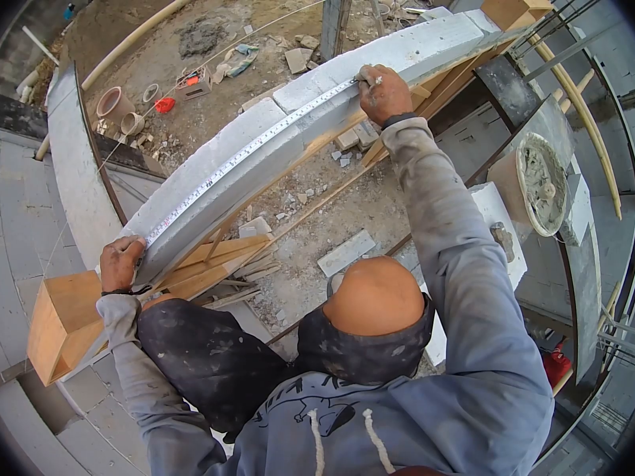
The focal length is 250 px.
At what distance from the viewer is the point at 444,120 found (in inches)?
69.18

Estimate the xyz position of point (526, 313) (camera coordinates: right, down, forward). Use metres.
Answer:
(2.615, 0.969, 2.102)

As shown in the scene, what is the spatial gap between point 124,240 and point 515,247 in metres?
0.915

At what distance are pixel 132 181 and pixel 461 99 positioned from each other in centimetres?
285.4

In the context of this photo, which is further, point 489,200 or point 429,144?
point 489,200

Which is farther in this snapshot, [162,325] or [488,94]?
[488,94]

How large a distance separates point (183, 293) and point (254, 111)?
4.294 feet

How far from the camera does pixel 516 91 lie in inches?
26.45

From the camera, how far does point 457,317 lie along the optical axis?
23.0 centimetres

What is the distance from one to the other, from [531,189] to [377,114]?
0.573 metres

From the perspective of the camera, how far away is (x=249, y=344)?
36.8 centimetres

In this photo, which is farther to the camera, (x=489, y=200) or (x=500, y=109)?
(x=500, y=109)

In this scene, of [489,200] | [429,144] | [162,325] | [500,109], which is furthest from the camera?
[500,109]

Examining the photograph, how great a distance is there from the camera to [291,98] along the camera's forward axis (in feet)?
1.178

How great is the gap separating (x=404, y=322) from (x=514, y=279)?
57.3 centimetres

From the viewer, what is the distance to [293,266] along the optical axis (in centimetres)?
263.3

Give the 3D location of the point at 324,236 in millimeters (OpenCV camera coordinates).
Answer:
(79, -15, 2599)

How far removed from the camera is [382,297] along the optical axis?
231 mm

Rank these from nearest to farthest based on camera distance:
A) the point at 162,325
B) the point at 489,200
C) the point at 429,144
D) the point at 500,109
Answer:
1. the point at 162,325
2. the point at 429,144
3. the point at 489,200
4. the point at 500,109

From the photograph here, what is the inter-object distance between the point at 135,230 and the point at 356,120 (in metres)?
0.499

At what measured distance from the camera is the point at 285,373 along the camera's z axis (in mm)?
409

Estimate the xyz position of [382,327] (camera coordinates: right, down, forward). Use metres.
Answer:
(0.064, 0.088, 0.225)

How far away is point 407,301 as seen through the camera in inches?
9.27
